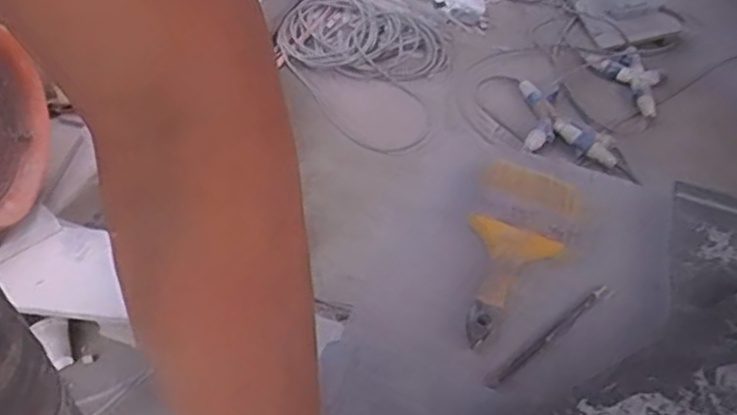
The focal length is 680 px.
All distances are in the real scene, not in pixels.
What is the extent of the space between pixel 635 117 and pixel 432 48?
0.711 meters

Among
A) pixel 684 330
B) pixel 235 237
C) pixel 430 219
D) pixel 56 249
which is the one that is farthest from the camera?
pixel 56 249

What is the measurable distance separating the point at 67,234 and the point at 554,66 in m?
1.685

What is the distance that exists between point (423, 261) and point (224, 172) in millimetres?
486

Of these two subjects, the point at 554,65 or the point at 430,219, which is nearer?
the point at 430,219

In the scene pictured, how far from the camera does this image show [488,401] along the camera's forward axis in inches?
21.22

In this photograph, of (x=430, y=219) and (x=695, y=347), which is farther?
(x=430, y=219)

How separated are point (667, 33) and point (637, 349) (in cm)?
217.9

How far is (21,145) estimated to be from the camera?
1337 mm

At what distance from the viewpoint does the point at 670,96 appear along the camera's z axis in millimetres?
2268

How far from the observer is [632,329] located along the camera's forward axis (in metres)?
0.611

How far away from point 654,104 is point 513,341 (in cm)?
182.6

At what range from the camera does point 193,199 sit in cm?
22.2

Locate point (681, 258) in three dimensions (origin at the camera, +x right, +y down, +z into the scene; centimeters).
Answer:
(30.7, 5.0, 67.8)

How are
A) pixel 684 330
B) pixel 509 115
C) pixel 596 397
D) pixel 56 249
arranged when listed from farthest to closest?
pixel 509 115, pixel 56 249, pixel 684 330, pixel 596 397

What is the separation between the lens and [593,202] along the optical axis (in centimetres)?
74.3

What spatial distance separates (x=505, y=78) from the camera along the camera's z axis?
225.8 centimetres

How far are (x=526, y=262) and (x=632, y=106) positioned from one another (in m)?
1.742

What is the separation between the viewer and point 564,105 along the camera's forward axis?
7.482 ft

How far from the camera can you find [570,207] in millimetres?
707

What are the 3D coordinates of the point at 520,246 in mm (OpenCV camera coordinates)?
(149, 38, 672)

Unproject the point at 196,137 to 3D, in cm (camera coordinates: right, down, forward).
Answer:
(-5.4, -2.2, 21.1)
